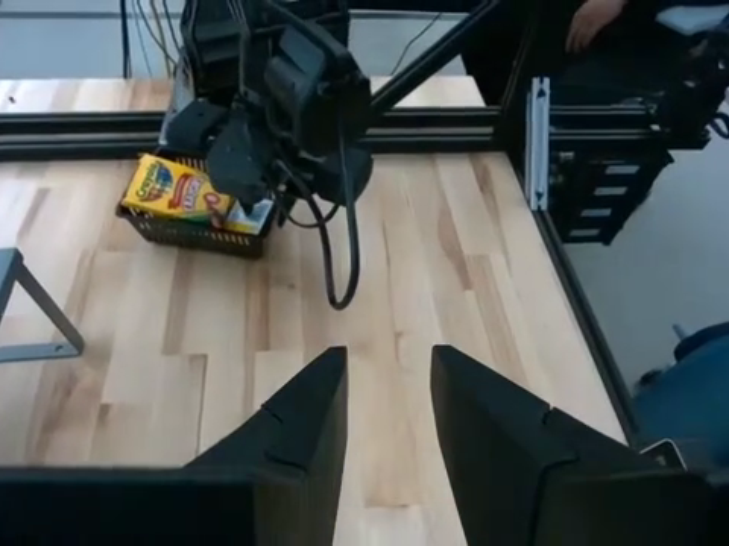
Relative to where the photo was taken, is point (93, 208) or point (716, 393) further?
point (716, 393)

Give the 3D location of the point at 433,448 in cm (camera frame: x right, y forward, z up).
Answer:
(5.7, 40.8, -14.6)

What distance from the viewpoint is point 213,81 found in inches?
20.20

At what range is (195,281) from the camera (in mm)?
494

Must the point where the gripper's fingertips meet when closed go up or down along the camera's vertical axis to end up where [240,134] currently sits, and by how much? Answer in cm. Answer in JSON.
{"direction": "up", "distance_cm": 13.4}

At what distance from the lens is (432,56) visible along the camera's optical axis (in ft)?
1.798

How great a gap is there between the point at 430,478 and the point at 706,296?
1.561 m

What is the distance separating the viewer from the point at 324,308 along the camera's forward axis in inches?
19.12

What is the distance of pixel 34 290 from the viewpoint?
36.2cm

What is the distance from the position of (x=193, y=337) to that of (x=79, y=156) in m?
0.309

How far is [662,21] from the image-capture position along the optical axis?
113.2 centimetres

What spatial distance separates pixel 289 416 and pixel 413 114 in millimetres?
636

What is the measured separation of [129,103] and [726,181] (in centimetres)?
213.7

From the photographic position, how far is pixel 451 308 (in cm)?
49.7

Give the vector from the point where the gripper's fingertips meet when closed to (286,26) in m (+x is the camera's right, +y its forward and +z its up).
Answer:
(-0.059, 0.222, 0.187)

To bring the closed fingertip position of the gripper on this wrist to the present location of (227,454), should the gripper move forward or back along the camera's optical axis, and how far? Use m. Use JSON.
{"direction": "back", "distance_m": 0.050}

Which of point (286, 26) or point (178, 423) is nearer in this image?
point (286, 26)

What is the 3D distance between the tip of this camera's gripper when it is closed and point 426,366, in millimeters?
355

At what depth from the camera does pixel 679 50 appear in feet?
3.779

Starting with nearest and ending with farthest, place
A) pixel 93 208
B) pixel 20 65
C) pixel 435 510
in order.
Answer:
1. pixel 435 510
2. pixel 93 208
3. pixel 20 65

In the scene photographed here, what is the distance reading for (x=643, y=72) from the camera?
3.954 ft

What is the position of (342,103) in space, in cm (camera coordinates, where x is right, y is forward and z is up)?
(-1.5, 33.8, 11.6)

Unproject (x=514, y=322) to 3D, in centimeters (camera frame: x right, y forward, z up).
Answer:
(14.8, 49.2, -4.9)

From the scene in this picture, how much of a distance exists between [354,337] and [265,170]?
0.581 feet

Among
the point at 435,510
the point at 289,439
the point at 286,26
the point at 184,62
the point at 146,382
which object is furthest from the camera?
the point at 184,62

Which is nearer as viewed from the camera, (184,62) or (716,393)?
(184,62)

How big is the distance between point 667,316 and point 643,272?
0.168m
